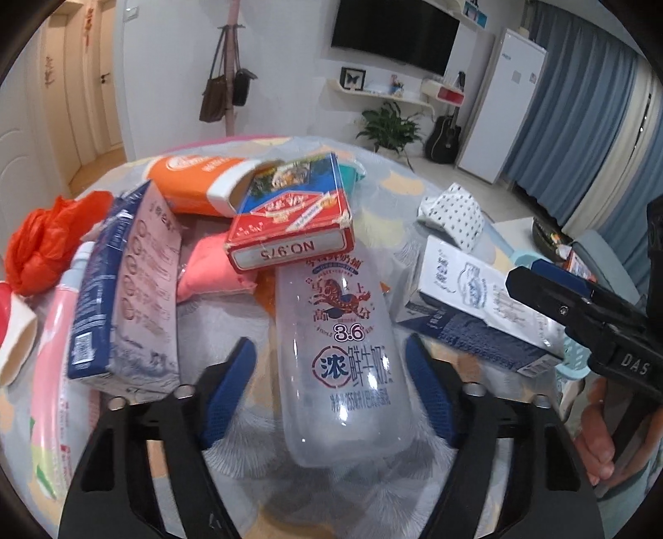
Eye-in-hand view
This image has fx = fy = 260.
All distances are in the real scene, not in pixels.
**Measure pixel (464, 358) to pixel (419, 359), straight line.**
7.8 cm

**Tell me how far it is between pixel (200, 150) and pixel (369, 56).**
175.3 cm

**What depth would a depth sensor at the camera report for pixel (200, 150)?**
26.9 cm

**Please report the distance between the lens and pixel (464, 358).**
15.0 cm

**In the actual world, pixel (511, 353) is how far from pixel (453, 327)?**
5.0 cm

**I'm trying to figure out if pixel (531, 231) or pixel (369, 56) is closer to the camera. Which?**
pixel (531, 231)

**For this image, determine the depth of pixel (419, 359).**
9.8 cm

